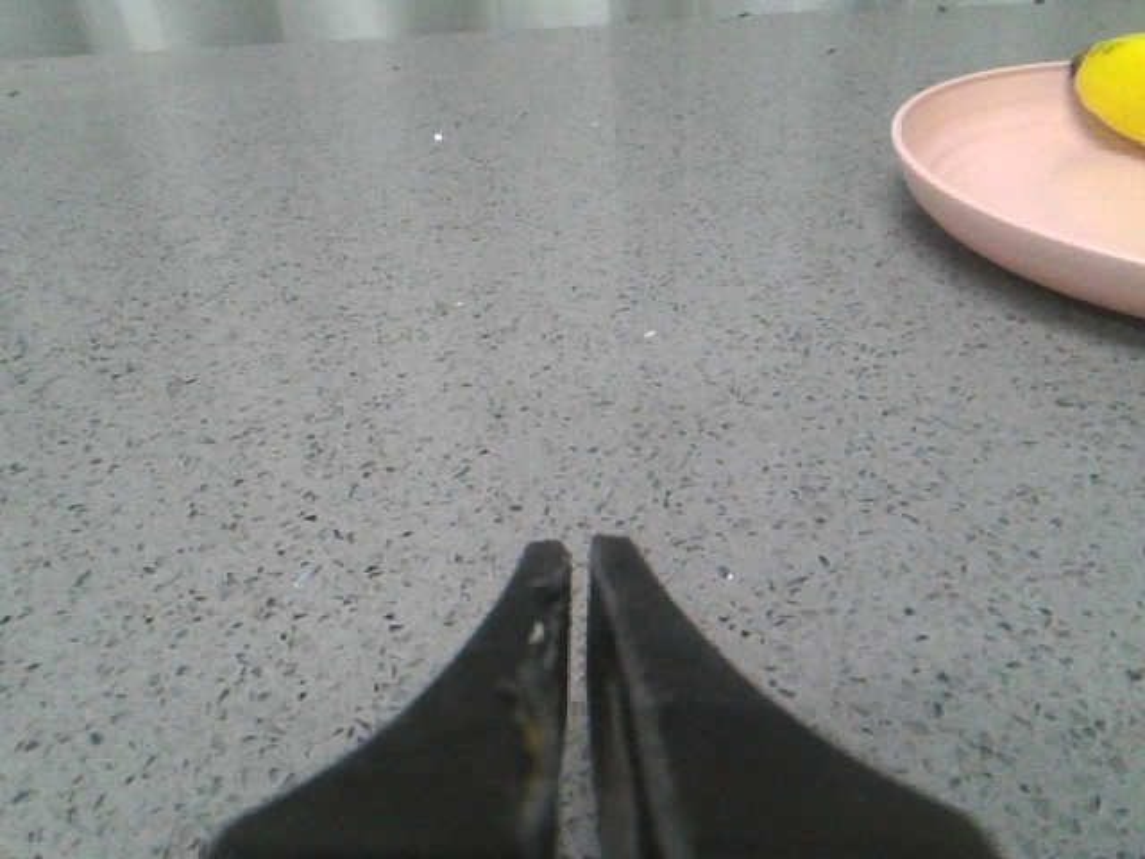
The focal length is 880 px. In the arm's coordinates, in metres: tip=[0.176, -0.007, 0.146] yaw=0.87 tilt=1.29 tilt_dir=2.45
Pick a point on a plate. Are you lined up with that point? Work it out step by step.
Plate: at (1015, 170)
Where the gripper would land if lowered straight down: (569, 806)
Offset right in the image ≈ 0.168 m
Offset up in the image ≈ 0.245 m
Image right, in the arm's axes = (cos(yaw), sin(yaw)) = (cos(0.87), sin(0.87)) = (0.645, 0.764)
Image up, in the arm's axes = (-sin(yaw), cos(yaw)) = (-0.764, 0.645)
Move = offset right × image right + offset up × image up = 0.168 × (0.645, 0.764) + 0.245 × (-0.764, 0.645) = (-0.079, 0.286) m
New position = tip + move = (0.176, -0.007) + (-0.079, 0.286) = (0.097, 0.279) m
Distance to move = √((-0.079)² + 0.286²) = 0.297 m
Lined up (within 0.02 m)? 0.297 ≥ 0.02, so no
